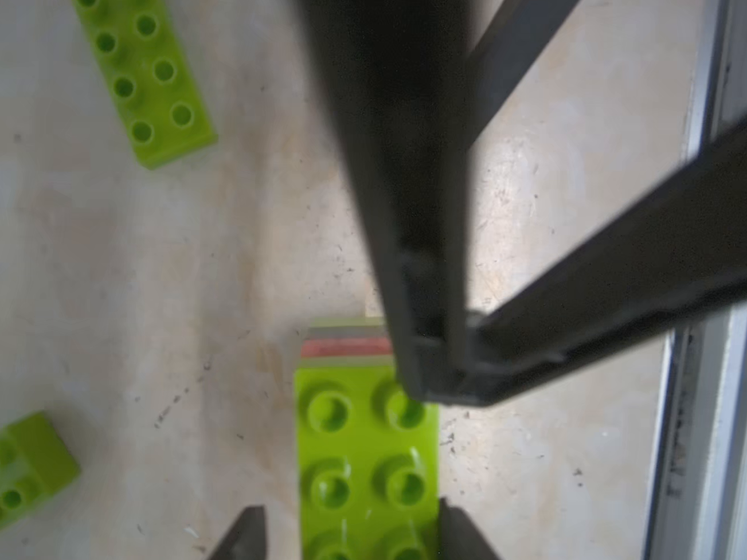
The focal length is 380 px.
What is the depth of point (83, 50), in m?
0.148
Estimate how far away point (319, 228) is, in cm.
15.8
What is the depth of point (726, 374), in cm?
17.2
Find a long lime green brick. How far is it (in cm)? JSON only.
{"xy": [120, 5], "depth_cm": 13.7}
